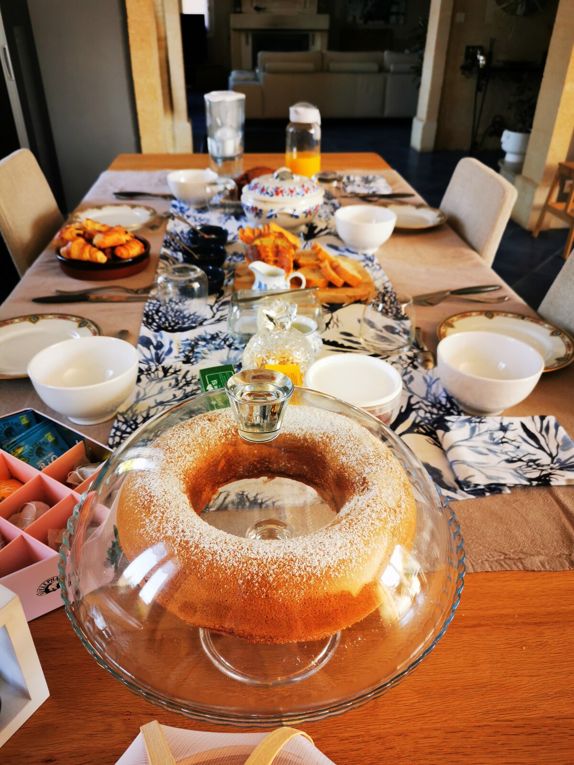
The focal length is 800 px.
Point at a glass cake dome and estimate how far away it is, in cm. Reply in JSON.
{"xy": [262, 556], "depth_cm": 66.7}
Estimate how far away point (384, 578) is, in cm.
69.9
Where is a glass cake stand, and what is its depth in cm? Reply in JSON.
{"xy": [268, 520], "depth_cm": 76.6}
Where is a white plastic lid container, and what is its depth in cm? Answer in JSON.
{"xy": [359, 382], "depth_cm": 102.4}
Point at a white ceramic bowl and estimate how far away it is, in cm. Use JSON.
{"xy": [85, 377], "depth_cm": 109.2}
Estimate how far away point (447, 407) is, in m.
1.077
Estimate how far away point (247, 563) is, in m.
0.664
